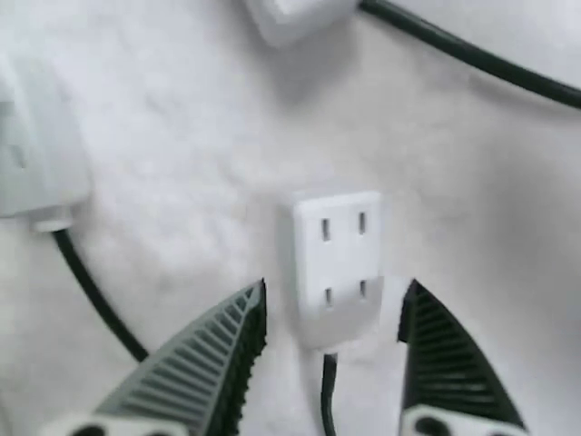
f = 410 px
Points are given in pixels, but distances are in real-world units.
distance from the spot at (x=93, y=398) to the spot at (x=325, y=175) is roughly 5.2 inches
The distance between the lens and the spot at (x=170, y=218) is 5.6 inches.
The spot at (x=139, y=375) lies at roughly 3.6 inches from the camera.
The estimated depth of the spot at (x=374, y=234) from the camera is 5.2 inches.
